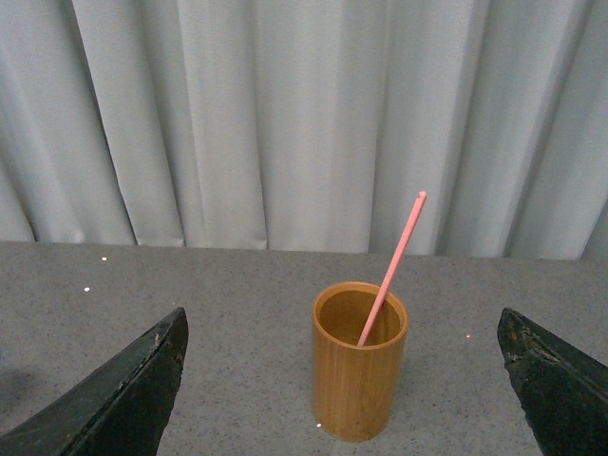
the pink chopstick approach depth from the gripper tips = 215 mm
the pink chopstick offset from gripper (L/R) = Right: 89 mm
